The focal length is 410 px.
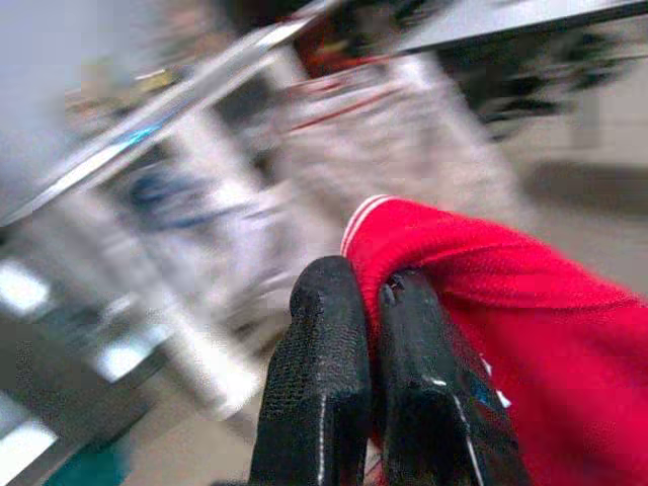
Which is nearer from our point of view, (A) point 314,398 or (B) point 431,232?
(A) point 314,398

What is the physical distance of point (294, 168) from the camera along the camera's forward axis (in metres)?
0.858

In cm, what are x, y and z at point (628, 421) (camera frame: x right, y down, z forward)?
(6.0, 3.6, 8.1)

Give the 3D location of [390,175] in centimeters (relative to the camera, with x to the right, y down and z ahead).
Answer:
(13.1, -13.2, 82.2)

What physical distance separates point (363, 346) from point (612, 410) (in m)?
0.057

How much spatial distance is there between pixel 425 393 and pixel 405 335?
0.010 metres

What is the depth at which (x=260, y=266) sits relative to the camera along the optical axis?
0.597m

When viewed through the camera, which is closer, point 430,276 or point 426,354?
point 426,354

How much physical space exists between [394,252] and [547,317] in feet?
0.119

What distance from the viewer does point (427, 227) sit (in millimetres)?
86

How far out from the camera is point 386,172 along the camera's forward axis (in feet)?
2.701

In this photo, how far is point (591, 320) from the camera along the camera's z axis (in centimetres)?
8.4

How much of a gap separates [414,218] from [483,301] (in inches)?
0.94

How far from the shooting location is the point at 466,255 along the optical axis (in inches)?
3.41

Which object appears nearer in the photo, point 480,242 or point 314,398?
point 314,398

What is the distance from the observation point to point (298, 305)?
0.075 meters

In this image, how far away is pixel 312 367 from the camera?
6.1 centimetres

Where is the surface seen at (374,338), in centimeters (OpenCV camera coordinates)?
(0.9, 1.8, 7.5)

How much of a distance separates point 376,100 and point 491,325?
2.326 ft

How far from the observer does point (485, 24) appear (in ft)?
2.684

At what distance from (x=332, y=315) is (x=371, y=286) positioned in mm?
14
